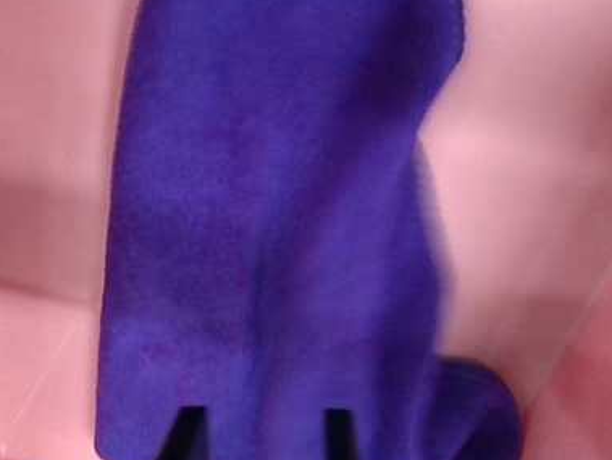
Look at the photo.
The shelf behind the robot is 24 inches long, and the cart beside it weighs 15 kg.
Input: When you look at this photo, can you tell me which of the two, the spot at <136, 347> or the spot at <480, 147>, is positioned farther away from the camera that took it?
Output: the spot at <136, 347>
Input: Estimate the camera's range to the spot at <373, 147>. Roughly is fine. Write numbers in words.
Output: seven inches
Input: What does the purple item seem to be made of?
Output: It seems to be made of soft fabric.
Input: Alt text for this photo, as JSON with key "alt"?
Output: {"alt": "A purple cloth hanging in front of a pink background, with two dark gripper tips at the bottom edge"}
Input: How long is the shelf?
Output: 24 inches
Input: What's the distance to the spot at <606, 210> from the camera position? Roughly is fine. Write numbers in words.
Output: eight inches
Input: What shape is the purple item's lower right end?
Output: Rounded and curled
